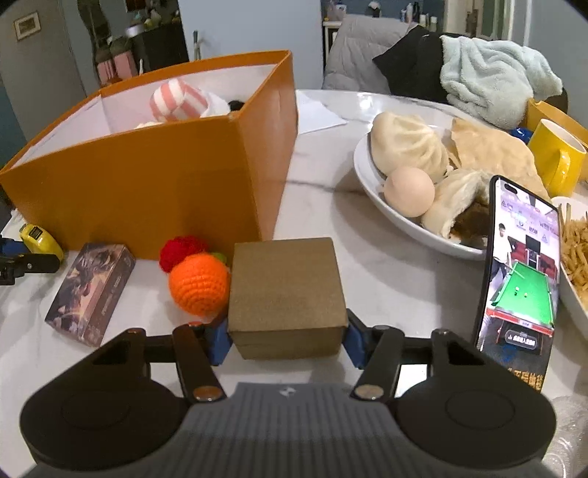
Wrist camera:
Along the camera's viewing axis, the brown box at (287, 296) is 0.120m out.
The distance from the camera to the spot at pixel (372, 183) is 0.216m.
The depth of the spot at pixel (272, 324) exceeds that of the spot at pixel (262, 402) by 0.059m.
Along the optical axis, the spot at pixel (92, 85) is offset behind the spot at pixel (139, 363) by 1.696m.
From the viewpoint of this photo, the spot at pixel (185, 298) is 0.155m away.
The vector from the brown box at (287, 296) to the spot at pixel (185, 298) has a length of 0.071m.
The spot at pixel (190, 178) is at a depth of 0.143m.
